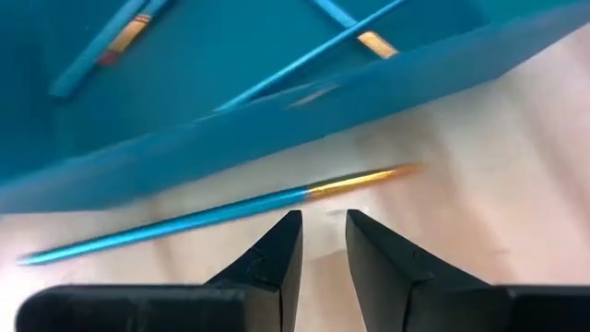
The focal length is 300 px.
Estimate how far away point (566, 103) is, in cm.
15.0
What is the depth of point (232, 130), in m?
0.097
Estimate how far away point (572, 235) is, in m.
0.135
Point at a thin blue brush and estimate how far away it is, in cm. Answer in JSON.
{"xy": [212, 211], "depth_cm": 14.3}
